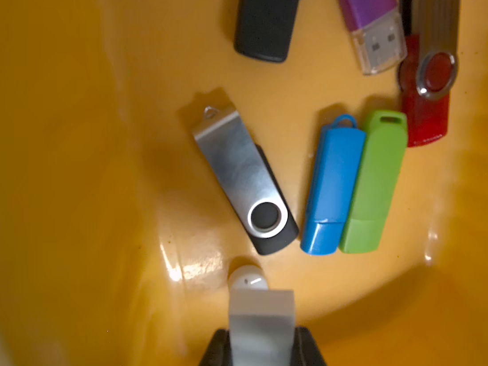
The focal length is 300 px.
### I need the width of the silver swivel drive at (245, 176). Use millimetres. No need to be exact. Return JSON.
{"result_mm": 19}

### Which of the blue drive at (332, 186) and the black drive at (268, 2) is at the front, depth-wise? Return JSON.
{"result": "black drive"}

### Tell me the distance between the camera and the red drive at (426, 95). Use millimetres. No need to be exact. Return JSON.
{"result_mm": 112}

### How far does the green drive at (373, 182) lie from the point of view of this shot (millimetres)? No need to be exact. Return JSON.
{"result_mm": 122}

